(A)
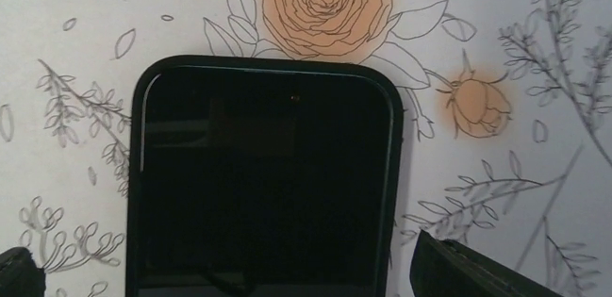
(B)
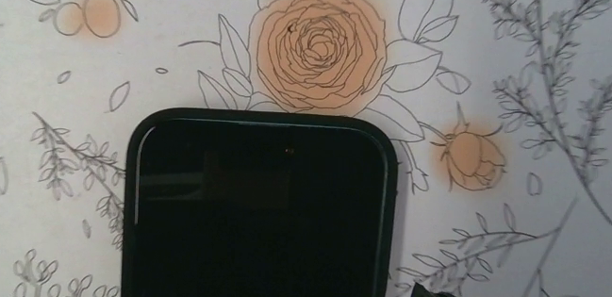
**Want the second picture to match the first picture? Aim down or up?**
down

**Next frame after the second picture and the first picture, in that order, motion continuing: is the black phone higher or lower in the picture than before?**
higher

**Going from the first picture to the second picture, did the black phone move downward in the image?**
yes

